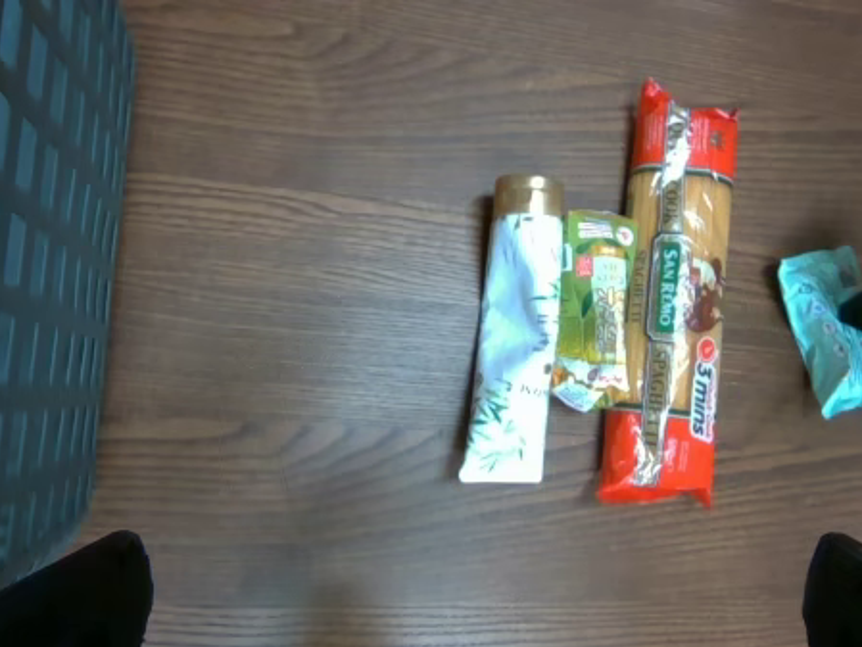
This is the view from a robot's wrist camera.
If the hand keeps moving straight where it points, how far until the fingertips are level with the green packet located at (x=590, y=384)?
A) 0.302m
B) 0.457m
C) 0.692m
A
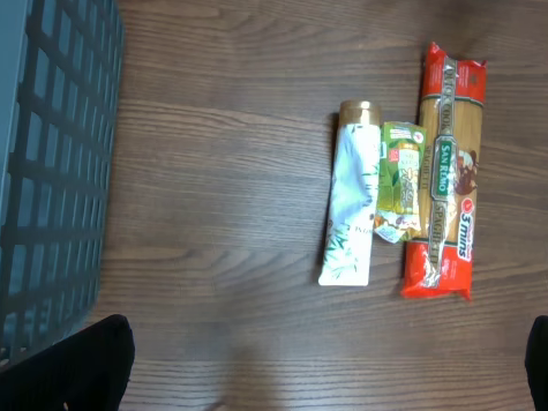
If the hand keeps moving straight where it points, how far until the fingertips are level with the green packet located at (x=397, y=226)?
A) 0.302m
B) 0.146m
A
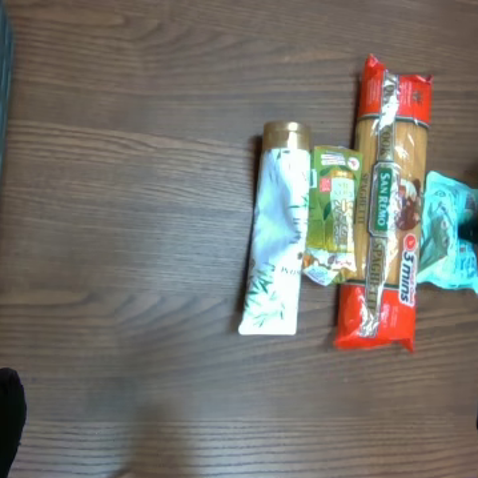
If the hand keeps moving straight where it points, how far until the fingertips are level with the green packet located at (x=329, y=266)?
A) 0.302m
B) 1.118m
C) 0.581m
A
